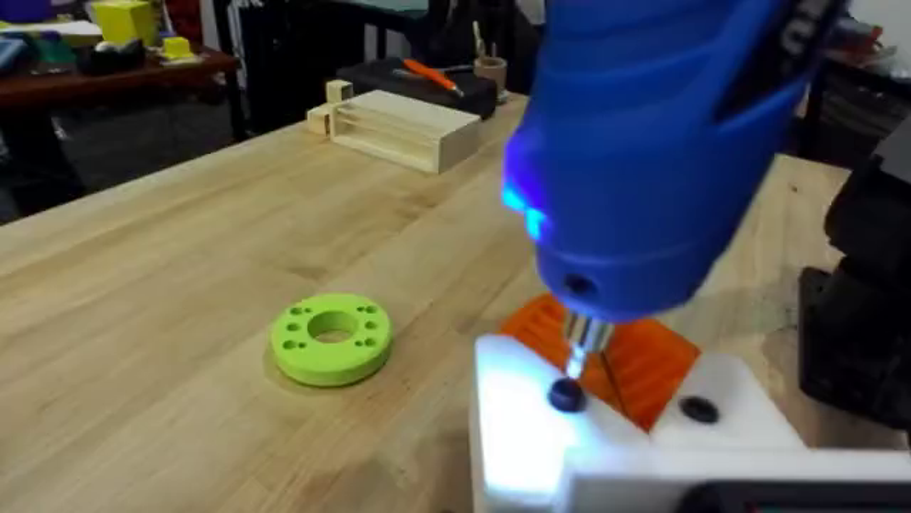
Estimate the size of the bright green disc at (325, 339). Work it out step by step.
True size ≈ 8.5 cm
Opposite edges: (271, 339), (390, 339)
Size in the image = 390 − 271 = 119 px
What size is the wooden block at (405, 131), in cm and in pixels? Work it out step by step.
True size ≈ 21.2 cm
Opposite edges: (333, 112), (476, 150)
Size in the image = √((476 − 333)² + (150 − 112)²) = 148 px
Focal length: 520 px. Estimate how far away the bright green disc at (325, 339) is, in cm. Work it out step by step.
Depth = focal length × true size ÷ size in the image = 520 × 8.5 ÷ 119 = 37.1 cm
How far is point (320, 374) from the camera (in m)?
0.355
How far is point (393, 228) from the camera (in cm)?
55.7
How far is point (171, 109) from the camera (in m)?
3.036
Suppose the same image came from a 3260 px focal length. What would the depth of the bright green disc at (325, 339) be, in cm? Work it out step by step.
Depth = focal length × true size ÷ size in the image = 3260 × 8.5 ÷ 119 = 232.9 cm
